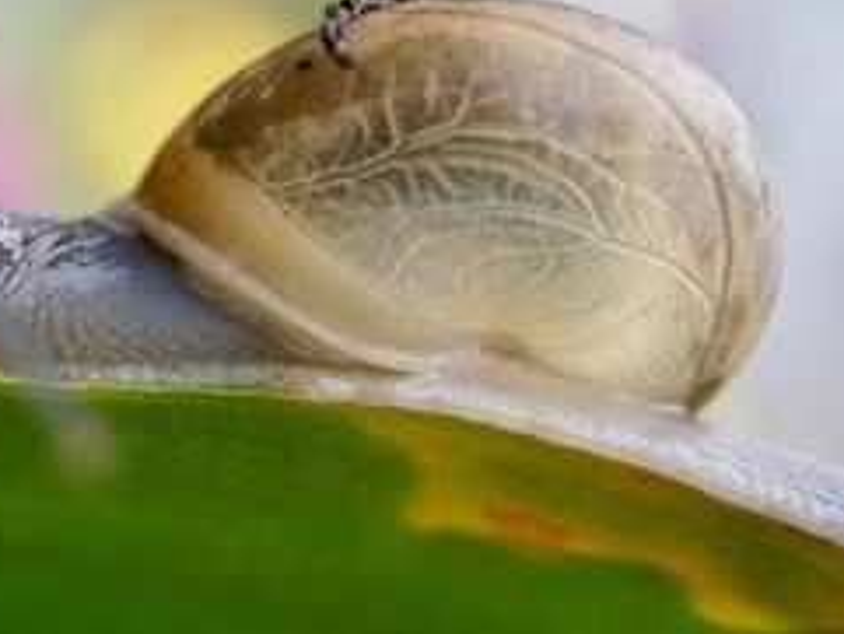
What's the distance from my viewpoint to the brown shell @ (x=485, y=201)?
Around 81 millimetres.
